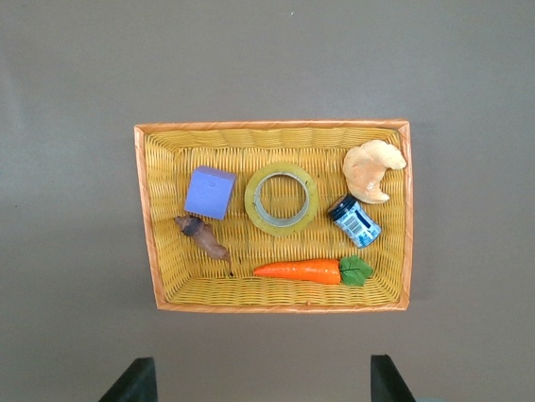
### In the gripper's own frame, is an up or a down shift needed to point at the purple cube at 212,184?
Move the gripper up.

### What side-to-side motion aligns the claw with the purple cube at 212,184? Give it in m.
Probably 0.096 meters to the left.

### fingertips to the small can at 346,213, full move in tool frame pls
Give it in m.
It's 0.102 meters to the right, 0.037 meters up and 0.395 meters forward in the gripper's frame.

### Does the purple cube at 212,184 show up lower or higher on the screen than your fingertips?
The purple cube at 212,184 is higher in the picture.

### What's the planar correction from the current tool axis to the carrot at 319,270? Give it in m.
Aligning the claw with the carrot at 319,270 in the end effector's frame takes 0.063 meters to the right and 0.055 meters down.

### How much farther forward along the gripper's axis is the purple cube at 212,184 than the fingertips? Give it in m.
About 0.380 meters.

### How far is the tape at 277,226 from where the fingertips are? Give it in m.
Around 0.399 meters to the tape at 277,226.

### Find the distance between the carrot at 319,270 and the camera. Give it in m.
Depth: 0.585 meters.

